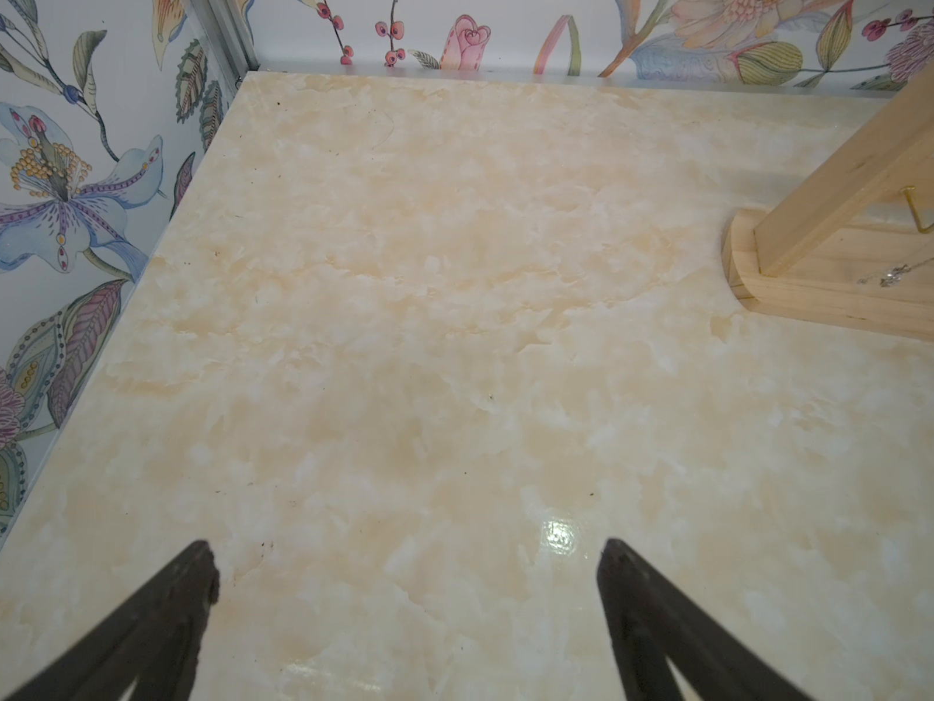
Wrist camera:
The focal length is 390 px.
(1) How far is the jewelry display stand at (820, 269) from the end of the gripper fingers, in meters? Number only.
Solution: 0.372
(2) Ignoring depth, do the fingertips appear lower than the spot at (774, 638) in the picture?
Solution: no
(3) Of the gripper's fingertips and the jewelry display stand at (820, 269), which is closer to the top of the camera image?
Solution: the jewelry display stand at (820, 269)
